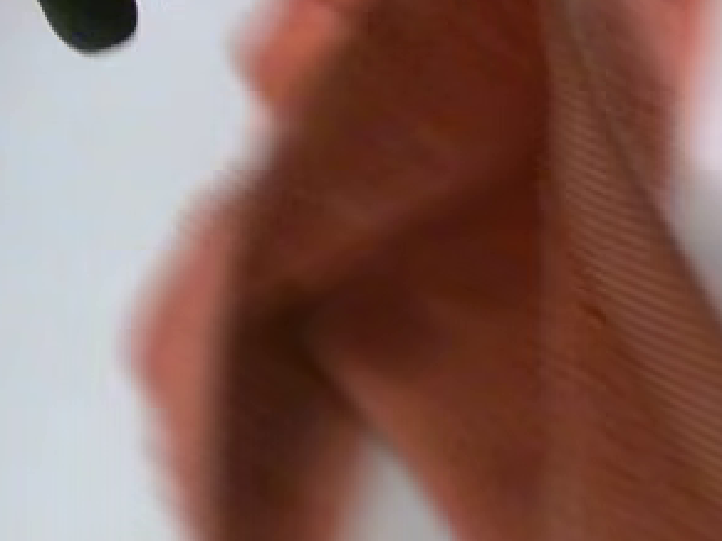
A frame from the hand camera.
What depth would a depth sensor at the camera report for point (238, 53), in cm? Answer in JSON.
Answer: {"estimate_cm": 40.3}
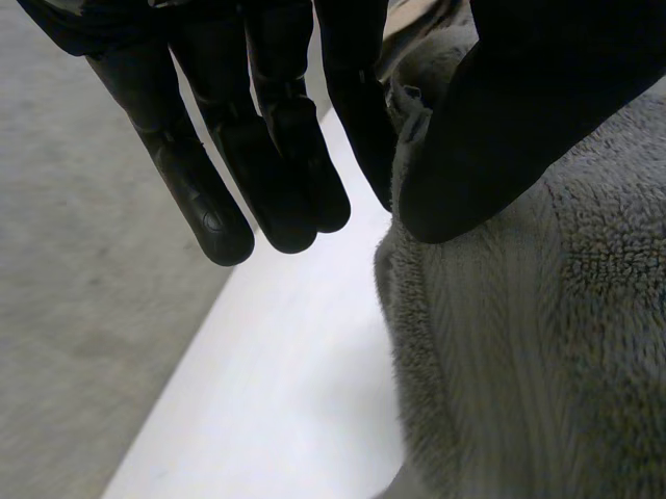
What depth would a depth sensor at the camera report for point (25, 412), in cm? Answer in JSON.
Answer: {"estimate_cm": 46.1}
